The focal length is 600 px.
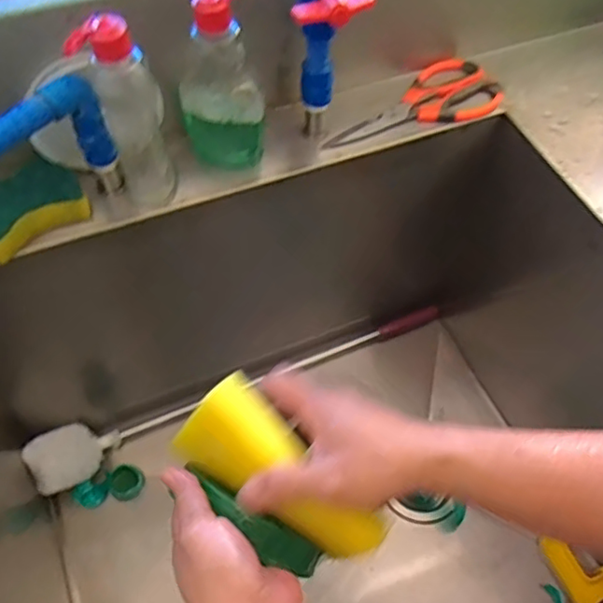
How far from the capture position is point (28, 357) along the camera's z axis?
0.889 meters

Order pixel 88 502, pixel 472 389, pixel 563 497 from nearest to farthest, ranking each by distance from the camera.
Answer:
pixel 563 497, pixel 88 502, pixel 472 389

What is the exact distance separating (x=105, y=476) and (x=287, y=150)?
1.558 feet

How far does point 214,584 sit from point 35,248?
32.2cm

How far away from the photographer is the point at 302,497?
0.369 m

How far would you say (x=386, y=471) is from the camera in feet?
1.163

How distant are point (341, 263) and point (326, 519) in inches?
24.46

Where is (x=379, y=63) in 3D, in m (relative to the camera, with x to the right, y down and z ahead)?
(0.085, -0.257, 0.646)

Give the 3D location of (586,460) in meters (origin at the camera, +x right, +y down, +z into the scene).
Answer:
(0.164, 0.092, 0.339)

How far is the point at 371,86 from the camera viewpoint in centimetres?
62.7

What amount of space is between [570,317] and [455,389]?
0.189 metres

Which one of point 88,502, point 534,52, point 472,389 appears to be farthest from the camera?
point 472,389

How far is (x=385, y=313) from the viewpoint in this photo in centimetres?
100.0

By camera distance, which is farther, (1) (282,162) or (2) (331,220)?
(2) (331,220)

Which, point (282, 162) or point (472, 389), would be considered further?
point (472, 389)

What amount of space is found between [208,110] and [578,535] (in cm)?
42.8

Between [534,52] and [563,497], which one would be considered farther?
[534,52]

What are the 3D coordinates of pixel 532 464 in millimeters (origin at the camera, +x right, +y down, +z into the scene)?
(136, 96, 347)

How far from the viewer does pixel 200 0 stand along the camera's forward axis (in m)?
0.440

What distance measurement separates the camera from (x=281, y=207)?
92.3 cm

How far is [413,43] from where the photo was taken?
2.115 ft

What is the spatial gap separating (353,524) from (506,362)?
0.537 meters

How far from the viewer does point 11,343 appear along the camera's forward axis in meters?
0.875
